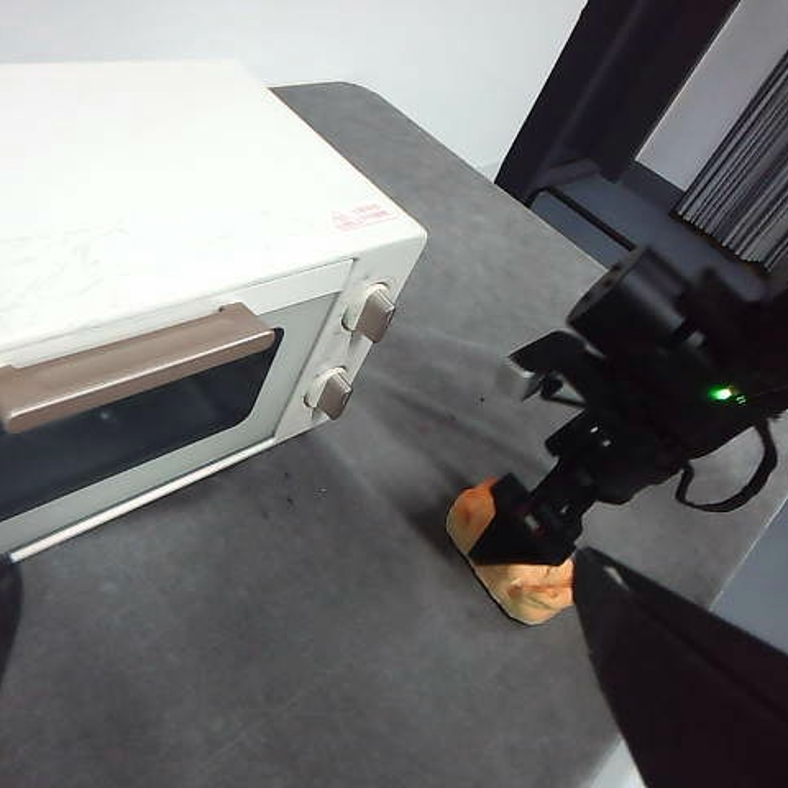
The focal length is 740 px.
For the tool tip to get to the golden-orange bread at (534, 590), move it 157 millimetres to the right, 228 millimetres down and 320 millimetres forward.
